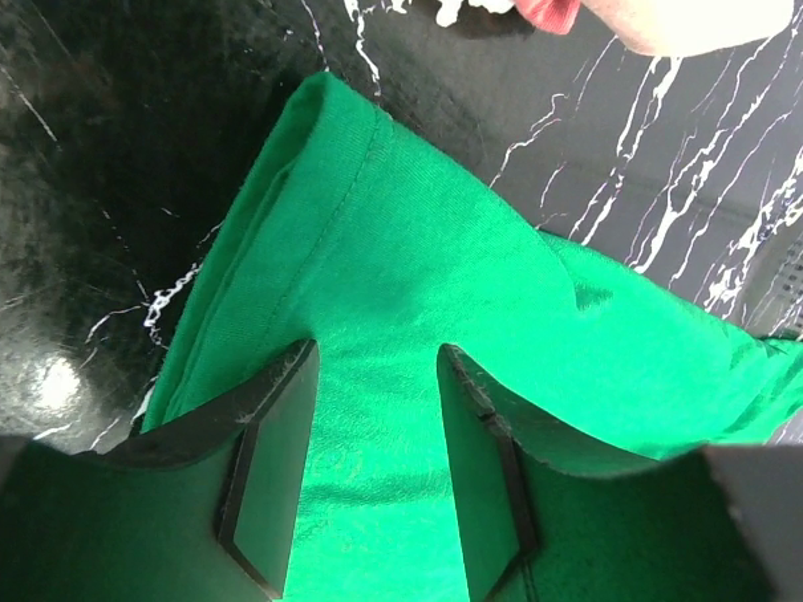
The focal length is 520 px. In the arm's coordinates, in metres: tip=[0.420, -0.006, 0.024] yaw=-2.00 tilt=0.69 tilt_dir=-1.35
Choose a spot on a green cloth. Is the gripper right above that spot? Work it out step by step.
Green cloth: pixel (361, 244)
Going straight down, the gripper lands at: (358, 341)
Gap right in the image ~ -0.002 m
Gap up in the image ~ 0.034 m
Image right, in the arm's axes = (cos(yaw), sin(yaw)) = (cos(-2.00), sin(-2.00)) = (-0.416, -0.909)
Image up, in the arm's axes = (-sin(yaw), cos(yaw)) = (0.909, -0.416)
Move = gap right * image right + gap up * image up = -0.002 * (-0.416, -0.909) + 0.034 * (0.909, -0.416) = (0.032, -0.012) m
Target = tip + move = (0.420, -0.006) + (0.032, -0.012) = (0.452, -0.018) m
Distance to move = sqrt(0.032**2 + (-0.012)**2) = 0.034 m
Lined up (within 0.02 m)? 0.034 >= 0.02, so no
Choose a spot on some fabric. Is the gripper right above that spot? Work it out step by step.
Fabric: pixel (672, 11)
Going straight down, the gripper lands at: (358, 341)
Gap right in the image ~ 0.054 m
Gap up in the image ~ 0.089 m
Image right, in the arm's axes = (cos(yaw), sin(yaw)) = (cos(-2.00), sin(-2.00)) = (-0.416, -0.909)
Image up, in the arm's axes = (-sin(yaw), cos(yaw)) = (0.909, -0.416)
Move = gap right * image right + gap up * image up = 0.054 * (-0.416, -0.909) + 0.089 * (0.909, -0.416) = (0.058, -0.086) m
Target = tip + move = (0.420, -0.006) + (0.058, -0.086) = (0.478, -0.092) m
Distance to move = sqrt(0.058**2 + (-0.086)**2) = 0.104 m
Lined up (within 0.02 m)? 0.104 >= 0.02, so no
